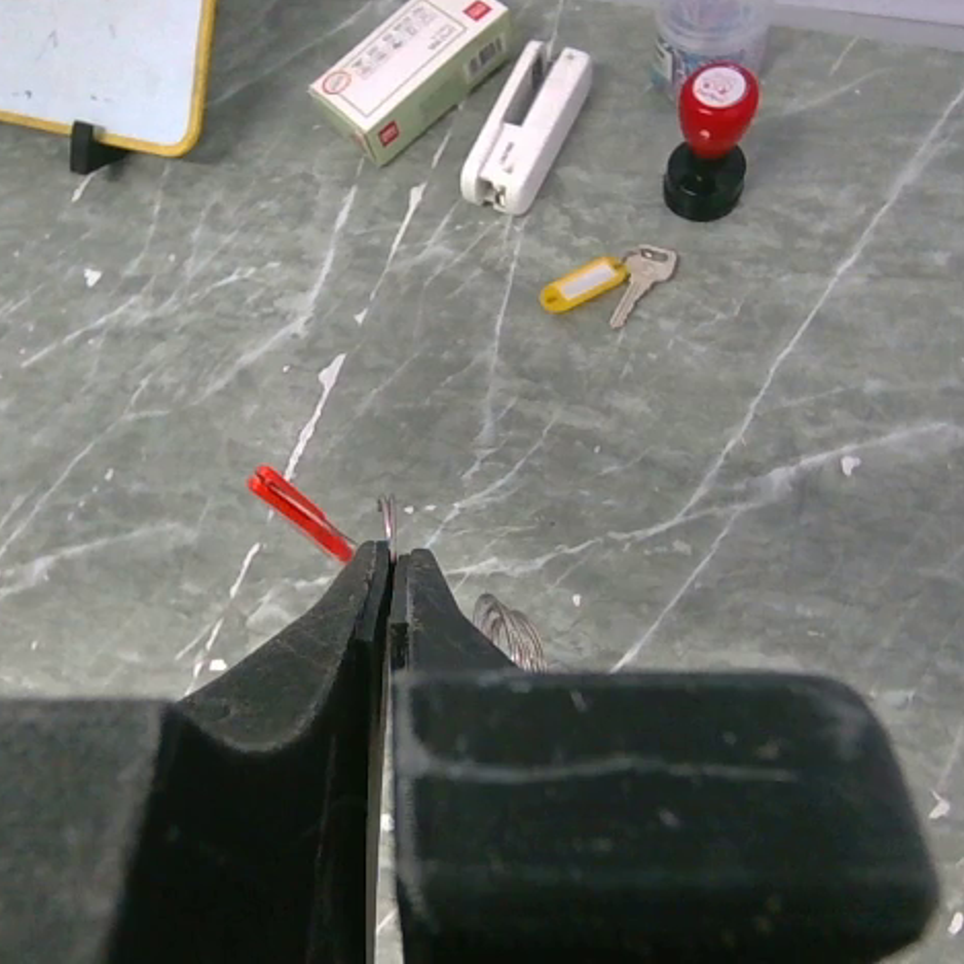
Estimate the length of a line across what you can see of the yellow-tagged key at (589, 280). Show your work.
Physical size ~ 4.9 cm
Edge pixels: (542, 305), (625, 263)
Size in the image = sqrt((625 - 542)**2 + (305 - 263)**2) = 93 px
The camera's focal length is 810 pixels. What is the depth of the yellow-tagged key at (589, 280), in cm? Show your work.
Depth = focal length * physical size / size in the image = 810 * 4.9 / 93 = 42.7 cm
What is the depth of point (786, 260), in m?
0.413
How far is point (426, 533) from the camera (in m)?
0.400
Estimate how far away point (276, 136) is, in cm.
50.8
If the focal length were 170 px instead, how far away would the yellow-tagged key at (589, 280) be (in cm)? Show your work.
Depth = focal length * physical size / size in the image = 170 * 4.9 / 93 = 9.0 cm
